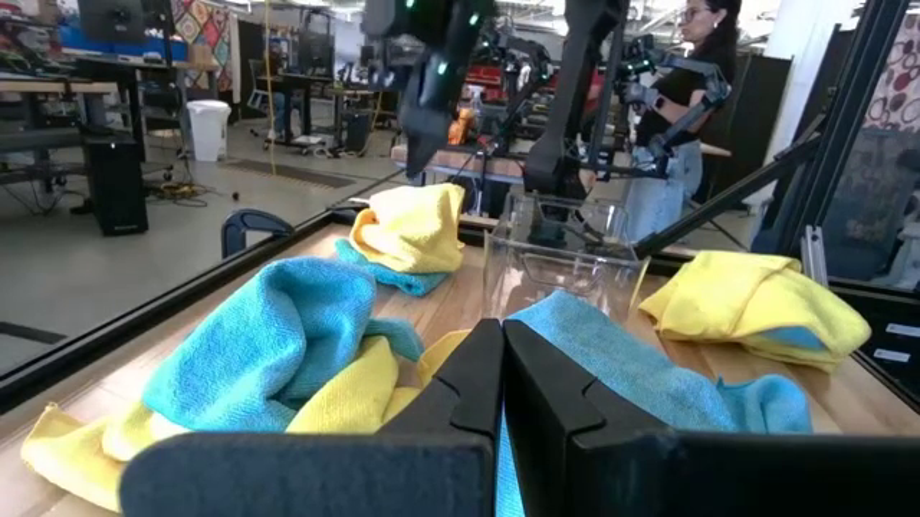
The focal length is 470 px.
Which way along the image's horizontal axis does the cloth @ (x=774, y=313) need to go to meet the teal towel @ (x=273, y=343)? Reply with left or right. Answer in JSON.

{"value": "left"}

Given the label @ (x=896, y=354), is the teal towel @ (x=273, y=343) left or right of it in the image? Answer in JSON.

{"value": "left"}

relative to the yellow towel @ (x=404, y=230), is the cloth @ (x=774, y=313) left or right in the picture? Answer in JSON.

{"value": "right"}

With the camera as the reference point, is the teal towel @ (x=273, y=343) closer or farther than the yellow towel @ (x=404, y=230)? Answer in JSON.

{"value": "closer"}

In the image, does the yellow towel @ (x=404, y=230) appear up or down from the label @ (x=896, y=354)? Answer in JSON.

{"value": "up"}

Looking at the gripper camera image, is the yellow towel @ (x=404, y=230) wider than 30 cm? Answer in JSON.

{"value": false}

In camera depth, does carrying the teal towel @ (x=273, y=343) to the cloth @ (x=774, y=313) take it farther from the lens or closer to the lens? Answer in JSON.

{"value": "farther"}

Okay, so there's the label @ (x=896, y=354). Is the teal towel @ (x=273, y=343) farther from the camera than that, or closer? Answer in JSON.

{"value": "closer"}

